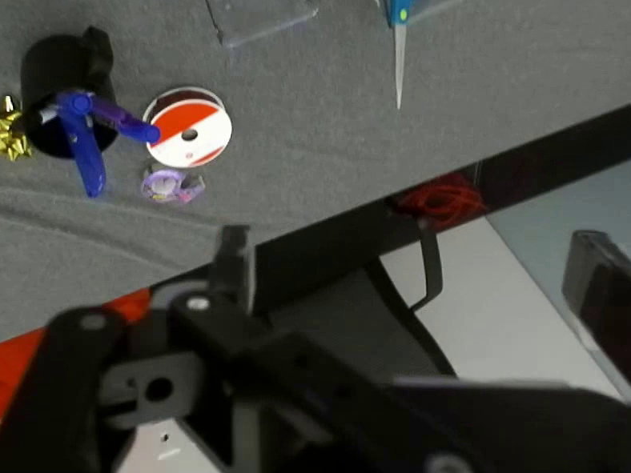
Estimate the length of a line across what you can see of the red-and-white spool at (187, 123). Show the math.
Physical size ≈ 9.9 cm
Endpoints: (182, 87), (193, 167)
Size in the image = √((193 − 182)² + (167 − 87)²) = 81 px
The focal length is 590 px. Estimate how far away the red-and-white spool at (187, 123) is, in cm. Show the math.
Depth = focal length × physical size ÷ size in the image = 590 × 9.9 ÷ 81 = 72.1 cm
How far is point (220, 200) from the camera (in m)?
0.811
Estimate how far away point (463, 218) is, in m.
2.069
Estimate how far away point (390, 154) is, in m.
0.859
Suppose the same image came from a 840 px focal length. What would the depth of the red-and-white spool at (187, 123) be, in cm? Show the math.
Depth = focal length × physical size ÷ size in the image = 840 × 9.9 ÷ 81 = 102.7 cm
